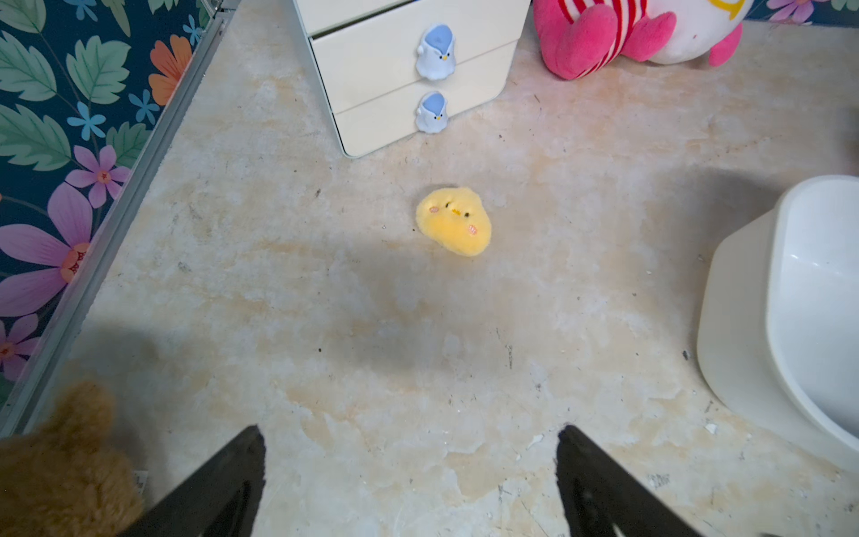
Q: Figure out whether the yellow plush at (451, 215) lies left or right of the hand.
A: I'd say right.
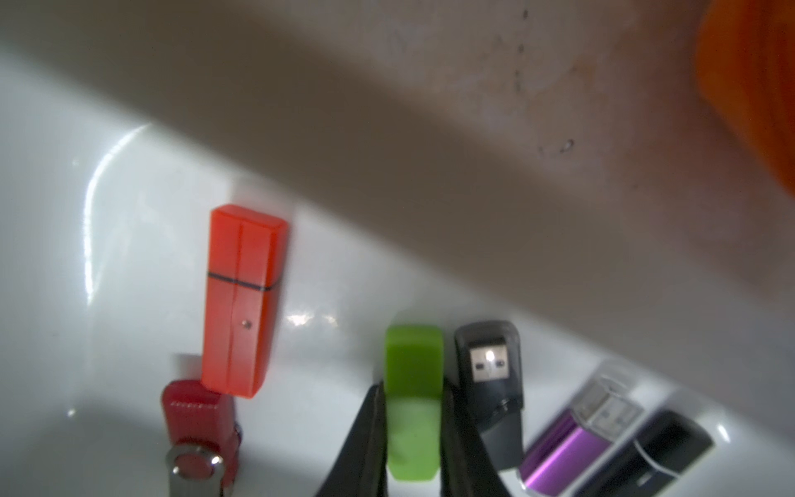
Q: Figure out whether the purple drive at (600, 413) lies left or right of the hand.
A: I'd say right.
